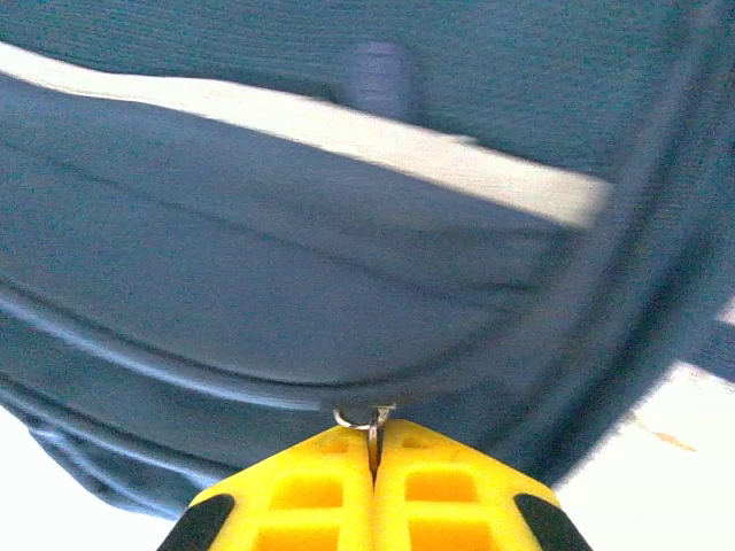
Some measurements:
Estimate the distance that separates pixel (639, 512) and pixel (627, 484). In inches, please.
0.5 inches
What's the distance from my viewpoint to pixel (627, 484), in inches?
8.0 inches
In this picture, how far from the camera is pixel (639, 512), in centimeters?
20.0 centimeters
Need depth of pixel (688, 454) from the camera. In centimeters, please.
19.9 centimeters
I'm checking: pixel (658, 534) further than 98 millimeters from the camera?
Yes
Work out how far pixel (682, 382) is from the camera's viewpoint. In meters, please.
0.201 meters
